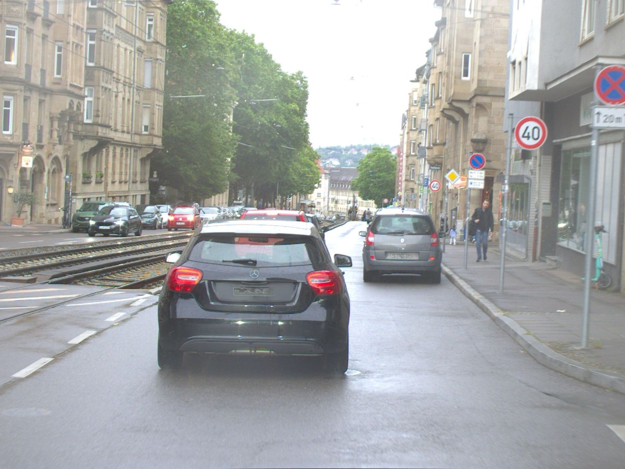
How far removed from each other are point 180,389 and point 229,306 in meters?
0.83

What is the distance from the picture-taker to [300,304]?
11652mm

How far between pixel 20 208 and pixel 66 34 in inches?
452

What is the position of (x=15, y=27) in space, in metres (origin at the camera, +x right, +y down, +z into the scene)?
(-14.57, -10.07, 65.92)

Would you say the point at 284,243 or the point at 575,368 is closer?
the point at 284,243

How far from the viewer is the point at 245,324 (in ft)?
38.1

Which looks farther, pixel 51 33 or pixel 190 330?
pixel 51 33

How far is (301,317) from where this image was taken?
1169 cm

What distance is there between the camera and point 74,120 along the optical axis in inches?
3001

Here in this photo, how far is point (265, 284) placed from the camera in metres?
11.7

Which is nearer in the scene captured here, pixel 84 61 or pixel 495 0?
pixel 495 0

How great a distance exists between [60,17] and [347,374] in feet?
209

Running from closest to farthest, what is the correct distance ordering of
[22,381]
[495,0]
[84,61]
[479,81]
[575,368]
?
[22,381] < [575,368] < [495,0] < [479,81] < [84,61]

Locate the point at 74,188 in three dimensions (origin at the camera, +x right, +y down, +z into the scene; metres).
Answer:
(-13.91, -2.68, 78.49)

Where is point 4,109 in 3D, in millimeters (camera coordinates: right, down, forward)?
(-15293, -6155, 66560)

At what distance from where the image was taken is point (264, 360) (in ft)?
38.7

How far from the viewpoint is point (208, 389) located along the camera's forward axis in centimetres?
1153

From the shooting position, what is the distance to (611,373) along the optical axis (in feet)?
39.9

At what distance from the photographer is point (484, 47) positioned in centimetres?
6977

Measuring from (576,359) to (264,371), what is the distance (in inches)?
135

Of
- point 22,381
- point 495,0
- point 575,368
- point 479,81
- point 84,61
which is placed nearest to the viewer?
point 22,381

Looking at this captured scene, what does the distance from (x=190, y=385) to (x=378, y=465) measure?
3.76 meters

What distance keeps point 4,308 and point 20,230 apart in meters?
48.8
